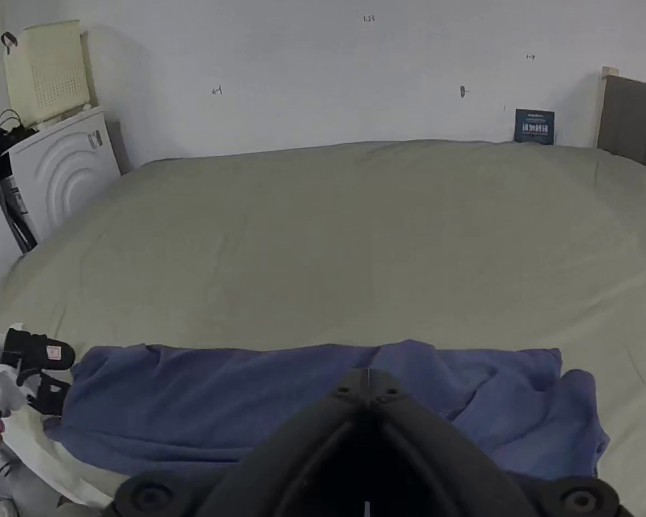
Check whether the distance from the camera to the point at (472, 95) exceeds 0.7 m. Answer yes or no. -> Yes
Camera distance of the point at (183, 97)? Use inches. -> That's 46.0 in.
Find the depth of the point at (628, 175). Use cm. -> Around 56.2 cm.
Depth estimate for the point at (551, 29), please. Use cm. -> About 71.5 cm.
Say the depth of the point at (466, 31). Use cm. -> I'd say 82.1 cm.
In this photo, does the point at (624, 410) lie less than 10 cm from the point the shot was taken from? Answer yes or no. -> No
